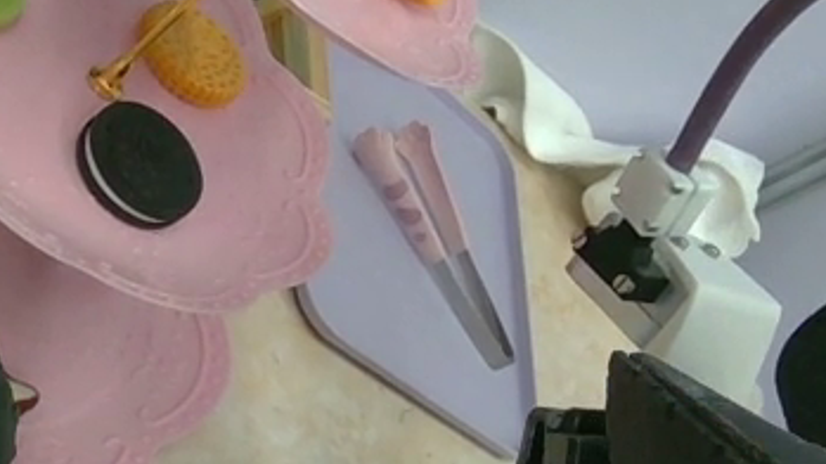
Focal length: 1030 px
Does the black round need to be pushed right or left to be horizontally centred in the photo?

right

Estimate the width of the black round: is it above 3 centimetres?

yes

